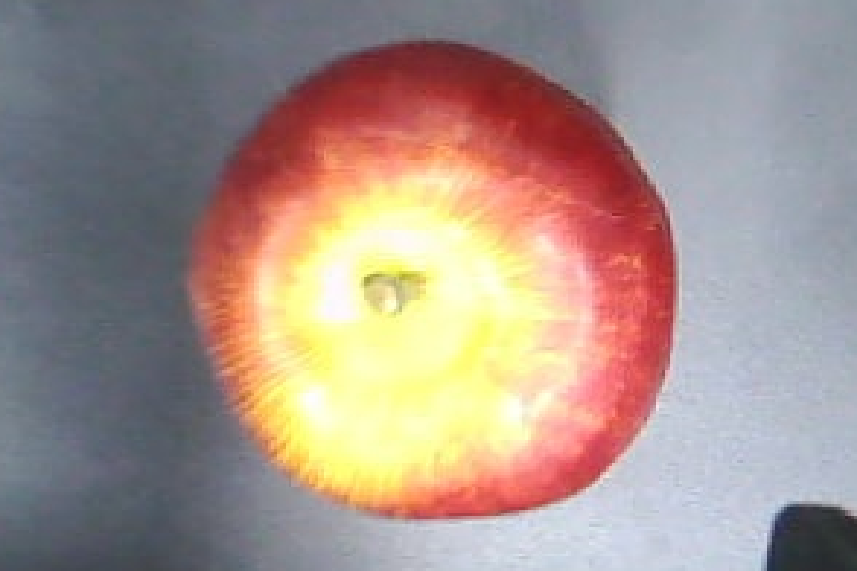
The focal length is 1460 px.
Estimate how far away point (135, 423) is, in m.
0.290
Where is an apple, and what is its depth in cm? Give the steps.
Pixel: (432, 269)
Edges: (190, 279), (674, 279)
Apparent span = 674 - 190 = 484 px
Physical span ≈ 7.1 cm
Distance = focal length * physical span / apparent span = 1460 * 7.1 / 484 = 21.4 cm
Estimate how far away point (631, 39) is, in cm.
27.0
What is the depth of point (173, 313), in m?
0.286
